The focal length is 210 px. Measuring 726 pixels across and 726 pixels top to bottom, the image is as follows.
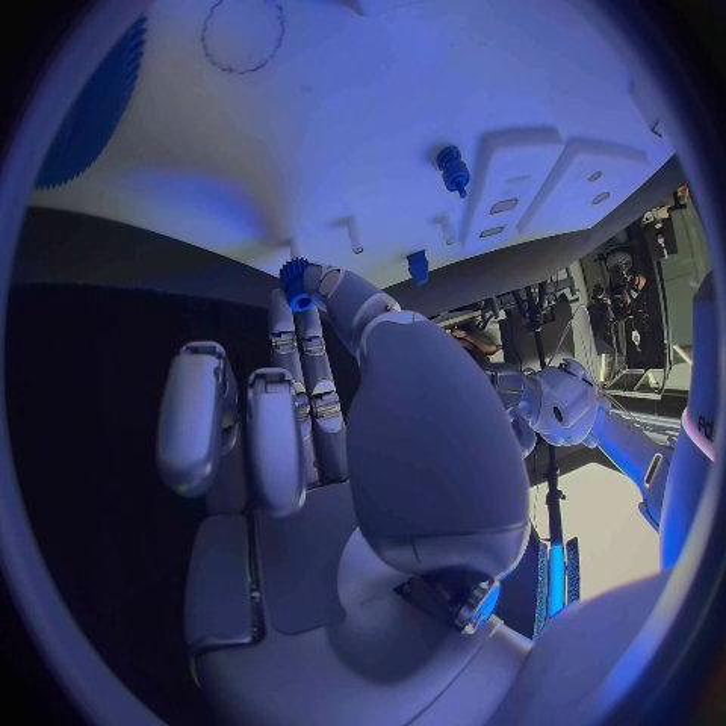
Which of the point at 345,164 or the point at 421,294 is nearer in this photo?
the point at 345,164

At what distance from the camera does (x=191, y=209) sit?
0.220 feet

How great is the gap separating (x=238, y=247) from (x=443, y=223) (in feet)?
0.494

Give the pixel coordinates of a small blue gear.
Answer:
(295,282)

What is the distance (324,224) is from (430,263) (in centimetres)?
14.7

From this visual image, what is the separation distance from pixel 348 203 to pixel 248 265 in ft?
0.262

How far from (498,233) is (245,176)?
20.3 cm

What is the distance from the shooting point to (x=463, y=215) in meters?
0.134

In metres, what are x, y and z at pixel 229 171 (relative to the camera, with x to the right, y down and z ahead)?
(-0.054, -0.065, 0.061)

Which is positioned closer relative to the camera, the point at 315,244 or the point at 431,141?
the point at 431,141

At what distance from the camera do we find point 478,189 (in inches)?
3.87

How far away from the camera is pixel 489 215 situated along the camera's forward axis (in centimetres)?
12.3

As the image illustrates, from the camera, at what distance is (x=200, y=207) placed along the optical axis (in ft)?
0.228

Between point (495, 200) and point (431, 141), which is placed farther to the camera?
point (495, 200)

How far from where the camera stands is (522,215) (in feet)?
0.419

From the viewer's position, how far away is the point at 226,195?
0.234 feet

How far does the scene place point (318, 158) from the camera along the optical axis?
0.236 feet

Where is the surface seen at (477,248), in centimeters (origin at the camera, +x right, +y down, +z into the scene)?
(13.0, -9.9, 18.6)
